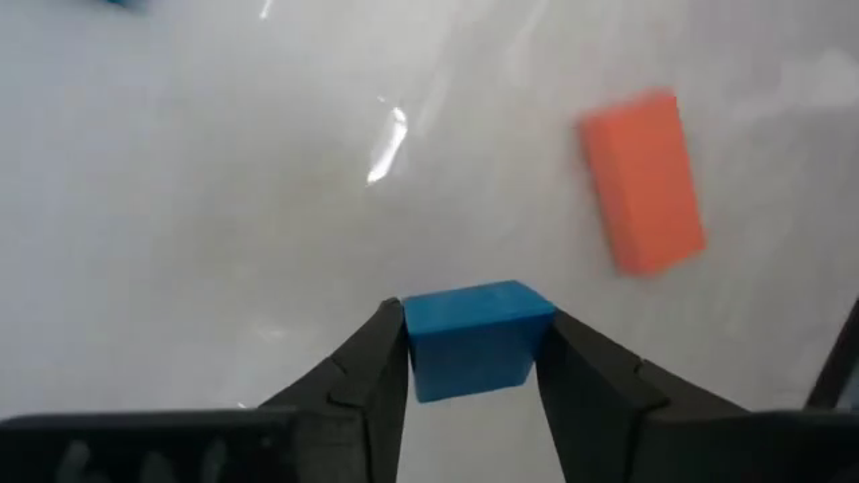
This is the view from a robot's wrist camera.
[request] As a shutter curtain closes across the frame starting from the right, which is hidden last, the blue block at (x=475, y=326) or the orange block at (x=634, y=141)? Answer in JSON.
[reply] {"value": "the blue block"}
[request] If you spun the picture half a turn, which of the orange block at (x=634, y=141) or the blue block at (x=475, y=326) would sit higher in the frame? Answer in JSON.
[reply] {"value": "the blue block"}
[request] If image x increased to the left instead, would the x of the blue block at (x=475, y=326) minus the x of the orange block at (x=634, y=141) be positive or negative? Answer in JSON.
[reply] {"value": "positive"}
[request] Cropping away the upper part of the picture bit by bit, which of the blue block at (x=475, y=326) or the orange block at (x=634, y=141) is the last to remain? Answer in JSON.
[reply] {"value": "the blue block"}
